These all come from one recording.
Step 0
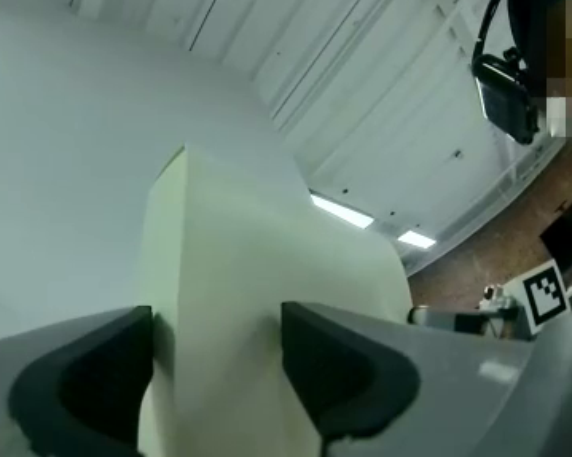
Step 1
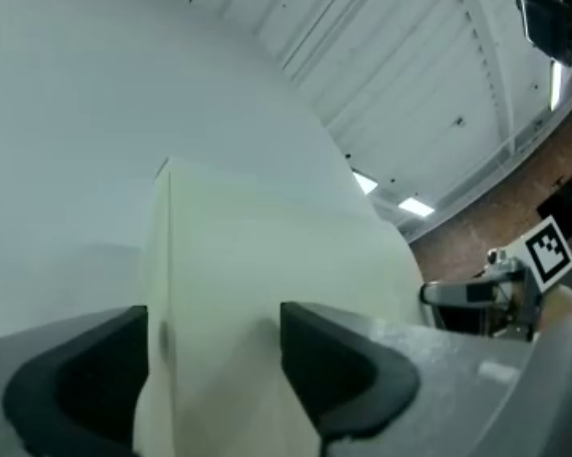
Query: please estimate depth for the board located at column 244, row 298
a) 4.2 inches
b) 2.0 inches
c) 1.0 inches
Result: a)
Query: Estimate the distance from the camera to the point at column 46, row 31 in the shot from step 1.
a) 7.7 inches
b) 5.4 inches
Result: a)
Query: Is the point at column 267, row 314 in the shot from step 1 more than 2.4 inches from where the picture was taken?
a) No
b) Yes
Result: b)
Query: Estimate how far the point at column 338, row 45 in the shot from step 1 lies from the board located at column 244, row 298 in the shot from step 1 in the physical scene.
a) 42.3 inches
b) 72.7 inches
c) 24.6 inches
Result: b)
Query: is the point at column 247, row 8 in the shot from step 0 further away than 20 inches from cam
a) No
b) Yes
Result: b)
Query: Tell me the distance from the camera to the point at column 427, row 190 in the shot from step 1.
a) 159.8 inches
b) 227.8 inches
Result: a)
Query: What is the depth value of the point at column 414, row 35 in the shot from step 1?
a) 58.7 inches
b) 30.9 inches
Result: a)
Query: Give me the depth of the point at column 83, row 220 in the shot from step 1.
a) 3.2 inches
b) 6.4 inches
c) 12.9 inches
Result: b)
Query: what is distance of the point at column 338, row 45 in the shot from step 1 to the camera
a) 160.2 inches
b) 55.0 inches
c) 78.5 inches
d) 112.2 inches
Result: b)
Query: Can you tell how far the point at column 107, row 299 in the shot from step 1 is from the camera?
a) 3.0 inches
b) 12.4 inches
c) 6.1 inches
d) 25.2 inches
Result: c)
